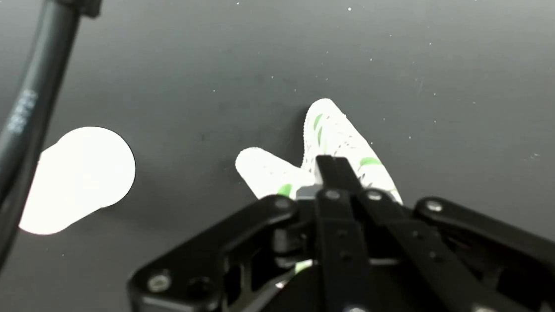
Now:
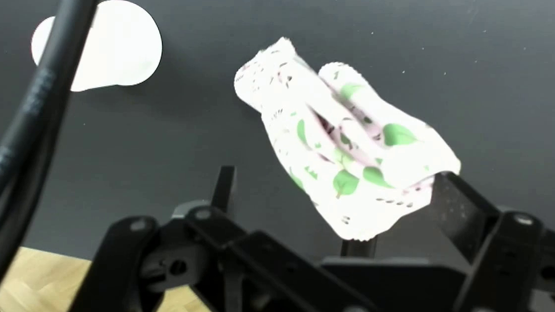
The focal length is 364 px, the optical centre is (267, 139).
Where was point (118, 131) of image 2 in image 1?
[101, 255]
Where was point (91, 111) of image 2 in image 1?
[70, 240]
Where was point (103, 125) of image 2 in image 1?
[84, 252]
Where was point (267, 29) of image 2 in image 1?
[234, 128]
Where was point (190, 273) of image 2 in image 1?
on the gripper
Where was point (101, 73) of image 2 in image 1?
[77, 208]
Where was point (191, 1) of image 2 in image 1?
[158, 116]
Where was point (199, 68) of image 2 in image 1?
[175, 176]
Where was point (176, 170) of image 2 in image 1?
hidden
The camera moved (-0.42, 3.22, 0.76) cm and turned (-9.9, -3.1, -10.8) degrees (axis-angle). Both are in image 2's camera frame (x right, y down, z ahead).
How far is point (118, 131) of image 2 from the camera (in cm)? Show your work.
Same point in image 1: (101, 255)
Lens distortion: small
Corrected for the turn = (101, 255) rotated by (9.9, 3.1, 10.8) degrees = (117, 158)
Disparity in y = 158 - 131 = 27 px
Pixels from centre = 158 - 139 = 19 px
Depth = (focal length × move down - pixels from centre × move ahead) / disparity = (364 × 3.22 - 19 × 0.76) / 27 = (1172.08 - 14.44) / 27 = 1157.64 / 27 = 42.9 cm
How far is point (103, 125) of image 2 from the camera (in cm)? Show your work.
Same point in image 1: (84, 252)
Lens distortion: small
Corrected for the turn = (84, 252) rotated by (9.9, 3.1, 10.8) degrees = (102, 152)
Disparity in y = 152 - 125 = 27 px
Pixels from centre = 152 - 139 = 13 px
Depth = (focal length × move down - pixels from centre × move ahead) / disparity = (364 × 3.22 - 13 × 0.76) / 27 = (1172.08 - 9.88) / 27 = 1162.2 / 27 = 43.0 cm
